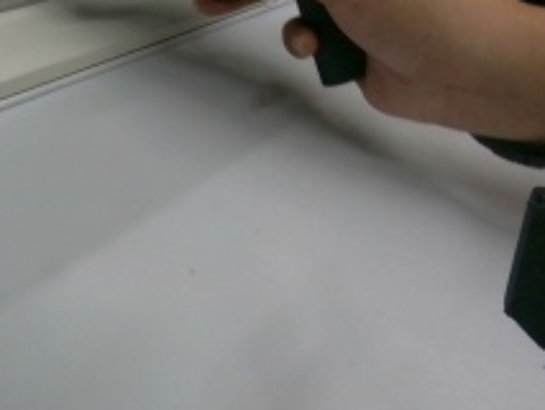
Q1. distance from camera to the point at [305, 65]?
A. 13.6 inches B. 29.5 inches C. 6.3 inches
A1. A

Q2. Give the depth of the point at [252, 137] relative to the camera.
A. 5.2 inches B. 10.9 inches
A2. B

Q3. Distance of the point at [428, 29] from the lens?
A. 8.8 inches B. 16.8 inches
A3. A

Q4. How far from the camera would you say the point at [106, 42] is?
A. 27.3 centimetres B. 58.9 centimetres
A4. A

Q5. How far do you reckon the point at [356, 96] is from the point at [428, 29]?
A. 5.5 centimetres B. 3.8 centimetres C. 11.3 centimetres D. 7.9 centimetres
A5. C

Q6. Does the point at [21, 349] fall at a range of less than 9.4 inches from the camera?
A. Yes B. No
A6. A

